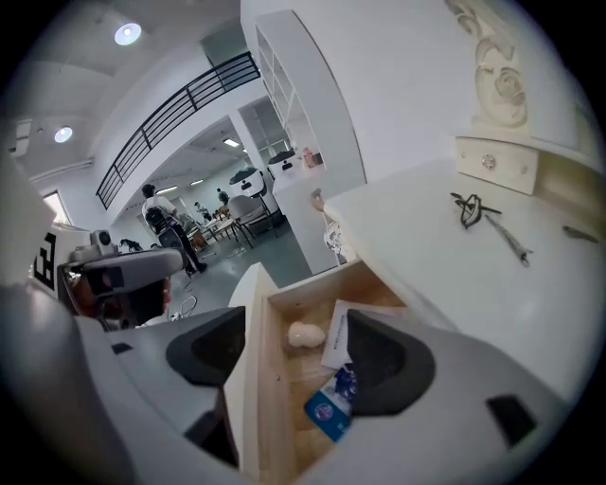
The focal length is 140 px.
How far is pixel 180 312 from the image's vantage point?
5.179 ft

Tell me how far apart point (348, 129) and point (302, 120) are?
758 millimetres

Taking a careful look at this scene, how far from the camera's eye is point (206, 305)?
1488mm

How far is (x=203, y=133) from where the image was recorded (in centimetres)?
223.5

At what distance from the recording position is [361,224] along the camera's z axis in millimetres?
198

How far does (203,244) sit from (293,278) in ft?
10.457

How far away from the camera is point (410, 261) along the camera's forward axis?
116 millimetres

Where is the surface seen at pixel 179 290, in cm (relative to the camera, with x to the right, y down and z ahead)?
(-212.7, 85.9, 209.7)

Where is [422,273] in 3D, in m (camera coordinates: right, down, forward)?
(0.110, 0.027, 0.101)

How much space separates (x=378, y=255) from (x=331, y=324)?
14.2 centimetres

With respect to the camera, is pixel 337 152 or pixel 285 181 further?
pixel 285 181

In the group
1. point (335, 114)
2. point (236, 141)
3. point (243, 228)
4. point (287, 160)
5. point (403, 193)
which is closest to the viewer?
point (403, 193)

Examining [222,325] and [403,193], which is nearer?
[222,325]

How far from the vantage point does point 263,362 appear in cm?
14.3

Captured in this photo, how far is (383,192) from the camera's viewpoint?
24.8 centimetres

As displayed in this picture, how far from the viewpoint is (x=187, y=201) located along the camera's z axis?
368.5cm

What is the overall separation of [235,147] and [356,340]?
4567mm

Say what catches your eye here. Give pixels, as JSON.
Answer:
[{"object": "blue packet", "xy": [331, 402]}]
